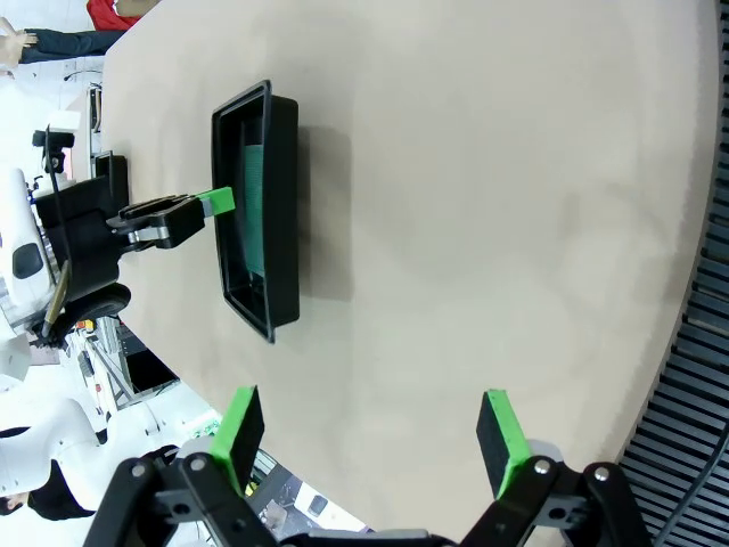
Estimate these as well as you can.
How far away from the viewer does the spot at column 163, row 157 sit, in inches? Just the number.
19.4

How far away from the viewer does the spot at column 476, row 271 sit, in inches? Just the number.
9.6

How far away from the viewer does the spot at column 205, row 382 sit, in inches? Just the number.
21.5

